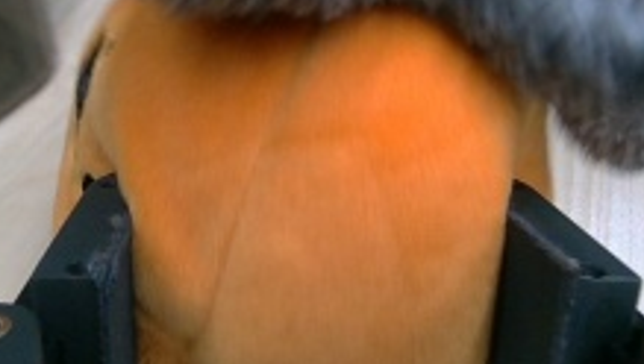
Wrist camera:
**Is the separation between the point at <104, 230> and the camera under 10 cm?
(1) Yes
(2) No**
(1)

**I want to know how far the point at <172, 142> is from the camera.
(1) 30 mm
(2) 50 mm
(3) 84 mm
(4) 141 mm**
(3)

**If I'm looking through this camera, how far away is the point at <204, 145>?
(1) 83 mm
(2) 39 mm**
(1)

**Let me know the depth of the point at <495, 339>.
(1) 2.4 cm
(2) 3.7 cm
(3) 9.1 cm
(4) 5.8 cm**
(3)

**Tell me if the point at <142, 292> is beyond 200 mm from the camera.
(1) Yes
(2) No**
(2)

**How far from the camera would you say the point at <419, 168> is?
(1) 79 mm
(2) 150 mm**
(1)

